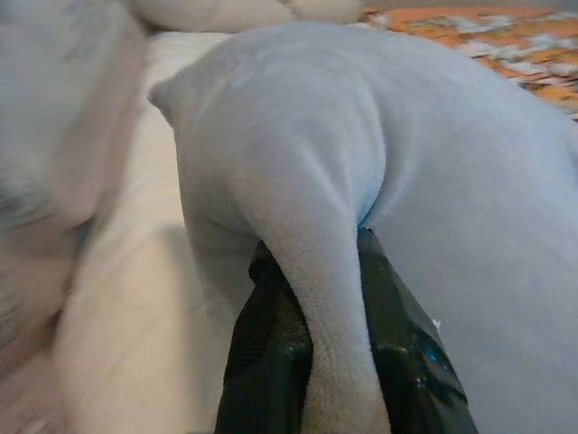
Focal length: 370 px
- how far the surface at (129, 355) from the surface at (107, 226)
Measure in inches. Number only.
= 7.1
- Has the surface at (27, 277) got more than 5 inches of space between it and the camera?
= yep
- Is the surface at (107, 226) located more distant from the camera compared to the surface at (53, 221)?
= yep
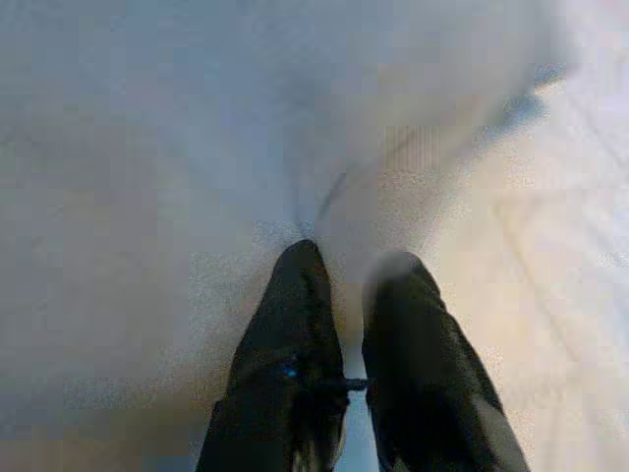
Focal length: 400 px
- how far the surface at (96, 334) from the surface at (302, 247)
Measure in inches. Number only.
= 1.7
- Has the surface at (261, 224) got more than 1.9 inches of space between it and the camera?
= yep
